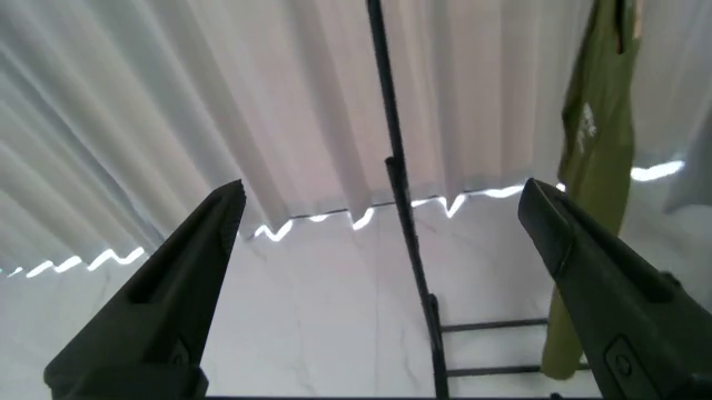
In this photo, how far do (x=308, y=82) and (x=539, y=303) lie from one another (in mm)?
1076

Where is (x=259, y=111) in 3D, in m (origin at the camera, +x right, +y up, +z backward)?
(-0.364, 0.356, -1.391)

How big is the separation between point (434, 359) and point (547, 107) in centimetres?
97.6

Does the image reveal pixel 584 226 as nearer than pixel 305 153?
Yes

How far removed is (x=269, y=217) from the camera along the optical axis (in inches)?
66.17

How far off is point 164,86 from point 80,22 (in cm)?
29.5

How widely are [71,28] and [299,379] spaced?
4.510 ft

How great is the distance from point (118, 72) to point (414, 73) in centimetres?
104.1

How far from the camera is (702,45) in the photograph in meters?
1.12

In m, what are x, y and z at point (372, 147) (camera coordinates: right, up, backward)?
(0.078, 0.233, -1.503)

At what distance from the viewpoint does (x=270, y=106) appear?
4.471ft

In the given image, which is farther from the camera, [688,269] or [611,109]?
[688,269]

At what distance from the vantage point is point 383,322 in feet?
4.12

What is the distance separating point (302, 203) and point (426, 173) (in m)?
0.59

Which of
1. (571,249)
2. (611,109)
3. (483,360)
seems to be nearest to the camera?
(571,249)

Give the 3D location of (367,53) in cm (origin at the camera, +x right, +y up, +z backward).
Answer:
(4.9, 51.5, -123.0)

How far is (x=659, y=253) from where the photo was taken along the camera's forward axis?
1.22 m

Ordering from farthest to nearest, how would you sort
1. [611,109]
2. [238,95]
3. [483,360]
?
[238,95] → [483,360] → [611,109]

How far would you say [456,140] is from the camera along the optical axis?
4.698 feet

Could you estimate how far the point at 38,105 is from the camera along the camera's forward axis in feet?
4.25

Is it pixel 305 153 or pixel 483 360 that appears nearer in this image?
pixel 483 360

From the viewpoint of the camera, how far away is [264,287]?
1.51 meters

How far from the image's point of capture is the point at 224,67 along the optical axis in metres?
1.28
